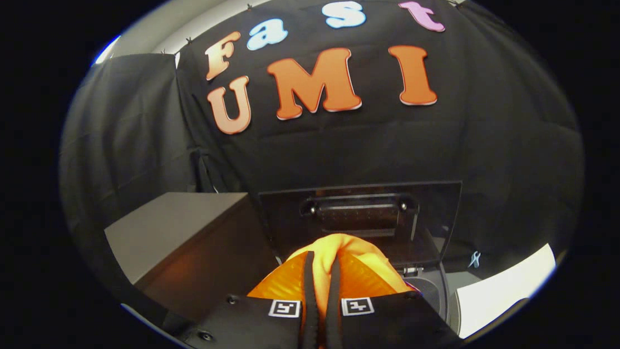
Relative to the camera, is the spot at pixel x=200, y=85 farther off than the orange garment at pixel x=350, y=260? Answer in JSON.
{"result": true}
